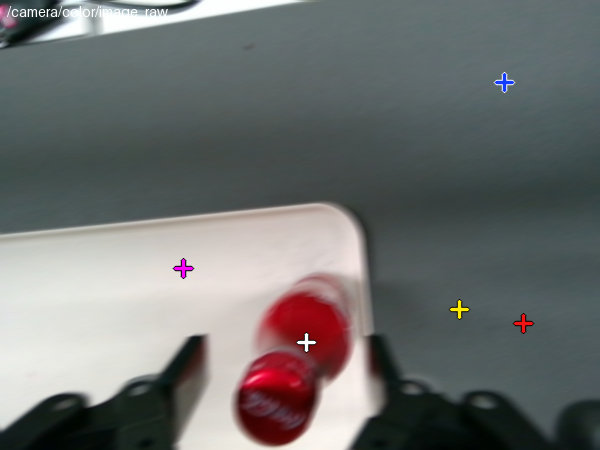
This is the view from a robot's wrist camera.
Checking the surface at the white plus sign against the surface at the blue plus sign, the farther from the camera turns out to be the surface at the blue plus sign.
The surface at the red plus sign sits 0.268 meters from the camera.
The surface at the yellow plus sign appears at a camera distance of 0.274 meters.
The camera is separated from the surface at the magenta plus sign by 0.298 meters.
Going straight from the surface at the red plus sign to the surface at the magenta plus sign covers 0.269 meters.
